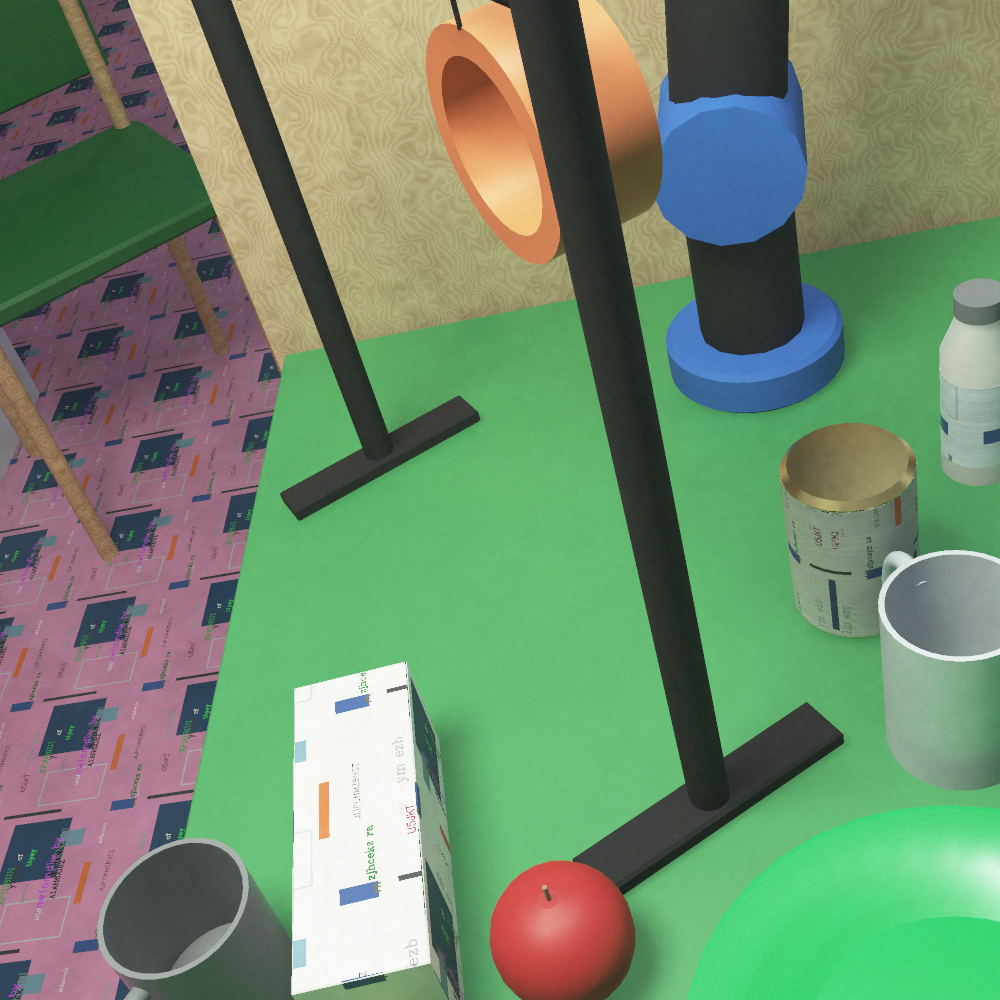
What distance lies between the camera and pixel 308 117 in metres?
1.026

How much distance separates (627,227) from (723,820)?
0.547 meters

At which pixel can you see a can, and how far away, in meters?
[847,521], 0.721 meters

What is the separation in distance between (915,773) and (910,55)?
56.3cm

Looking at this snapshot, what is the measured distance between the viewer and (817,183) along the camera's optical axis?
1063 millimetres

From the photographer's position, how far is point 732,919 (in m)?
0.652

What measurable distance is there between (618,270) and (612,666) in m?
0.372

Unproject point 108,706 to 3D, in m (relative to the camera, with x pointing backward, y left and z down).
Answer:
(-1.847, 0.542, 0.286)

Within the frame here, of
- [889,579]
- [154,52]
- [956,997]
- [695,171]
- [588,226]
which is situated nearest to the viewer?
[588,226]

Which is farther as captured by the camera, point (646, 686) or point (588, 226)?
point (646, 686)

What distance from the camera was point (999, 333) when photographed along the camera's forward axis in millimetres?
790

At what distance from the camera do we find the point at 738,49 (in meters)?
0.807

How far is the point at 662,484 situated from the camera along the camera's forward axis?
0.562 m

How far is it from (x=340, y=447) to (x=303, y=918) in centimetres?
47.2

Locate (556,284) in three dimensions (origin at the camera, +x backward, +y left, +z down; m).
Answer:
(-1.124, -0.048, -0.182)

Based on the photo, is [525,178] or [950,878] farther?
[950,878]

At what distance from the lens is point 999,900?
640 millimetres

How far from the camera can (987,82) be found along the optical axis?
1.008 metres
